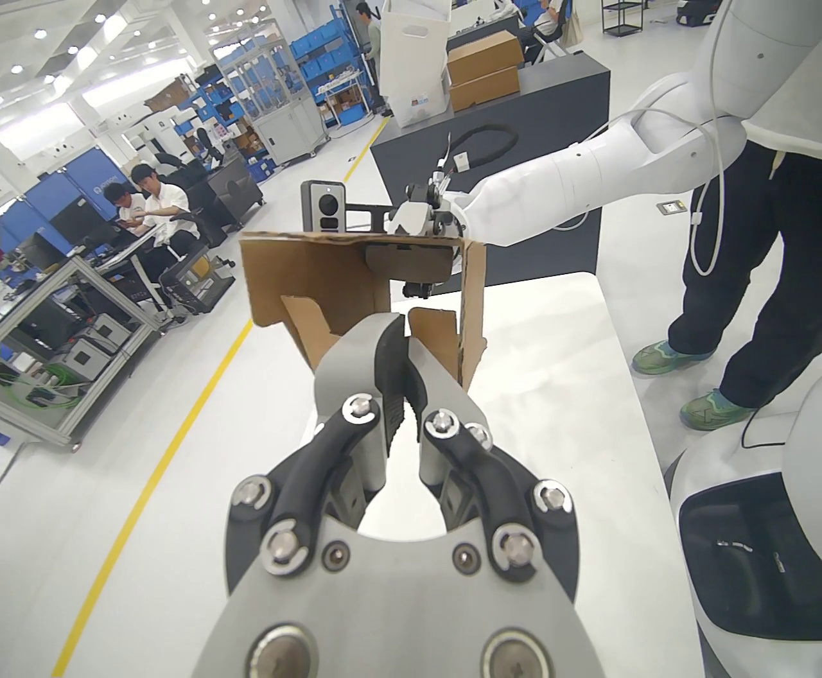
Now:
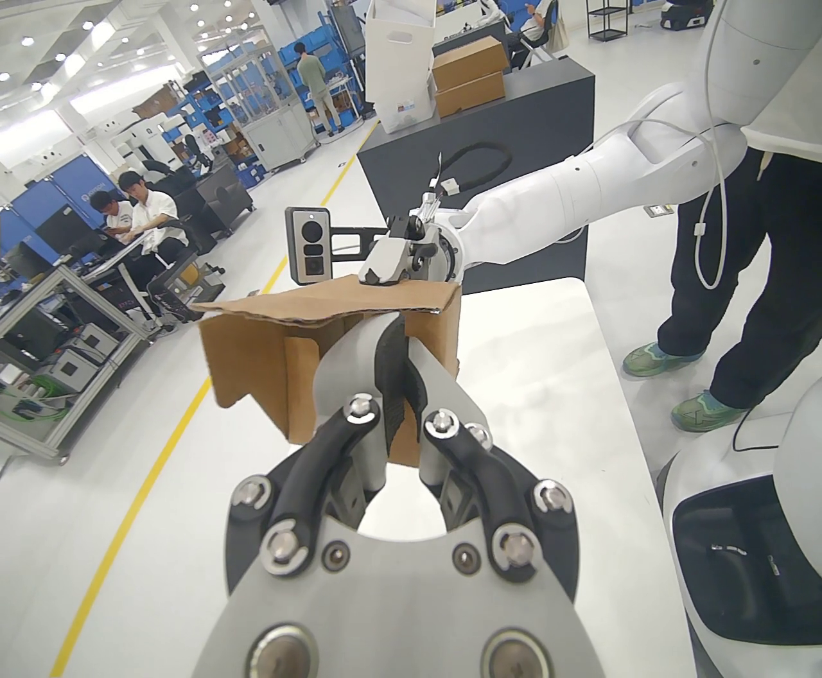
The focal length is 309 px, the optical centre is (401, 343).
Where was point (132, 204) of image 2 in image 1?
[145, 197]
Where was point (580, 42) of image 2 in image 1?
[595, 37]
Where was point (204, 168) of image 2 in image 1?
[215, 162]
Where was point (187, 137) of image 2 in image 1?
[199, 131]
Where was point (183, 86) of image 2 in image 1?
[195, 79]
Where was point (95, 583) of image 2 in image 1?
[105, 568]
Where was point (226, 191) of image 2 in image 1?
[237, 185]
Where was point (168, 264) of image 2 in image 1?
[180, 257]
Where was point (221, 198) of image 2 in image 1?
[231, 192]
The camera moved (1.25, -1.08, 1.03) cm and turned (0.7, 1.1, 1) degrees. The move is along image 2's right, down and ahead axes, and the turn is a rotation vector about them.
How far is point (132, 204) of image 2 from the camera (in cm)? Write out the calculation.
Same point in image 1: (145, 197)
Lens distortion: too large to triangulate
Depth ≈ 298.0 cm
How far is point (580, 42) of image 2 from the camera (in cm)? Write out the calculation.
Same point in image 1: (595, 37)
Lens distortion: too large to triangulate
Depth ≈ 455.2 cm
